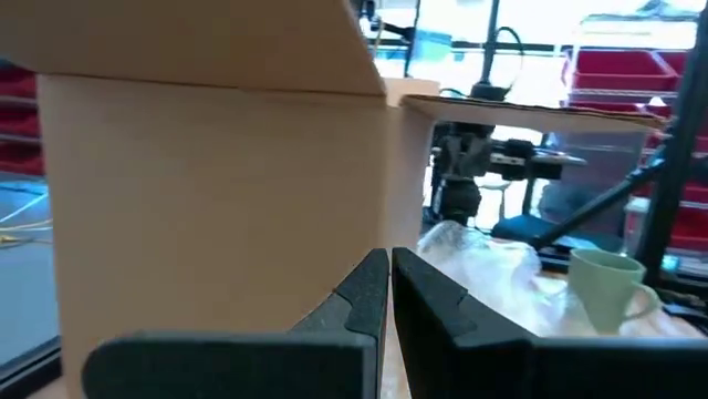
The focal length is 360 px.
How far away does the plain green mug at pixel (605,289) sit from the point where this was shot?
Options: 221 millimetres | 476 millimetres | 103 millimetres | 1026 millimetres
476 millimetres
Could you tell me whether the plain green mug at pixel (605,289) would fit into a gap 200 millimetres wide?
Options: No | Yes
Yes
